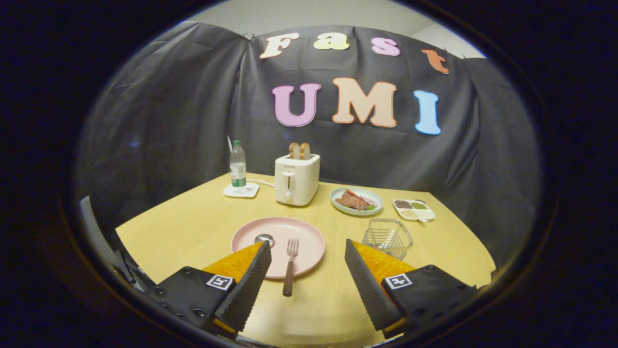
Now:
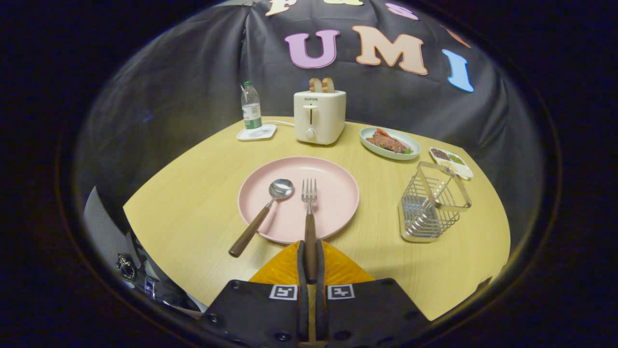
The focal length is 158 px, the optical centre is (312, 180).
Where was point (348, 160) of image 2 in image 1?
[319, 219]
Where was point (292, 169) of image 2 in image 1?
[272, 226]
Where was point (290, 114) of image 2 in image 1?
[271, 174]
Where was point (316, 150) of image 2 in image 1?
[293, 210]
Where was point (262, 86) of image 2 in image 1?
[248, 141]
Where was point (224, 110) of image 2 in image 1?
[213, 160]
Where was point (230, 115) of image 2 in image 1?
[218, 165]
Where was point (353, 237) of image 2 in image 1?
[321, 279]
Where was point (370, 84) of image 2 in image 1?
[343, 144]
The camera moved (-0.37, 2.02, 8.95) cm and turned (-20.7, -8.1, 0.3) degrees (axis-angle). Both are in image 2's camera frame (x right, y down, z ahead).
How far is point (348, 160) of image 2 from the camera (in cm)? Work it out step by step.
In image 1: (319, 219)
Lens distortion: too large to triangulate
Depth by eye ≈ 40.9 cm
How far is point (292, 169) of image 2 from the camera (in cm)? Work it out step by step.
In image 1: (272, 226)
Lens distortion: too large to triangulate
Depth by eye ≈ 35.3 cm
